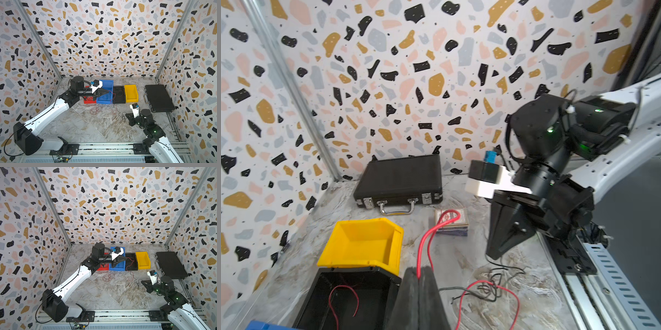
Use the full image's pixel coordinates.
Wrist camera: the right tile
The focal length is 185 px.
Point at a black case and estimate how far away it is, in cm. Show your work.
Pixel: (400, 176)
Endpoints: (358, 184), (441, 178)
Size in pixels = √((441 - 358)² + (184 - 178)²) = 83 px
Physical size ≈ 29.1 cm
Depth = focal length · physical size / size in pixels = 185 · 29.1 / 83 = 64.9 cm
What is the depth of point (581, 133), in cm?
27.7
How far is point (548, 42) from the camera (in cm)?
51.9
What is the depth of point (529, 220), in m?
0.288
